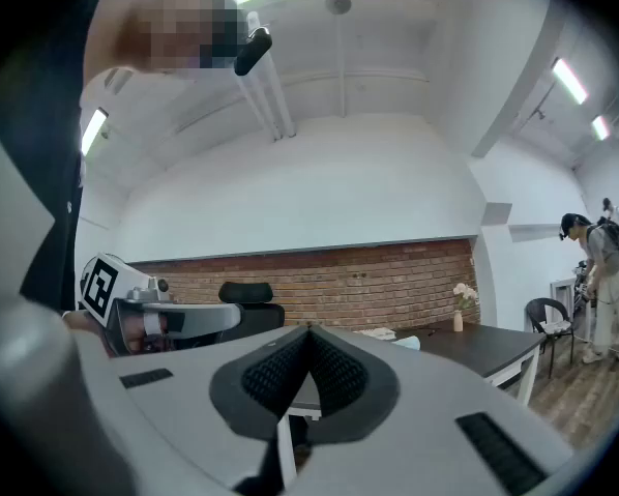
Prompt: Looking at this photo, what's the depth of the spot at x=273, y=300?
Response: Roughly 1.27 metres

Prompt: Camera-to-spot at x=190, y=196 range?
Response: Roughly 1.65 metres

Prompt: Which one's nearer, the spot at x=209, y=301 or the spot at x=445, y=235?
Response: The spot at x=445, y=235

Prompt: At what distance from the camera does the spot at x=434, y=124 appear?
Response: Roughly 1.25 metres

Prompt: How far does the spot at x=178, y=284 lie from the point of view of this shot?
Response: Roughly 1.53 metres

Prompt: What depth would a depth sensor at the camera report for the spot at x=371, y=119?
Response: Roughly 1.45 metres

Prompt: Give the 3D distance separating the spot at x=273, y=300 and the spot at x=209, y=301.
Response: Roughly 0.72 metres

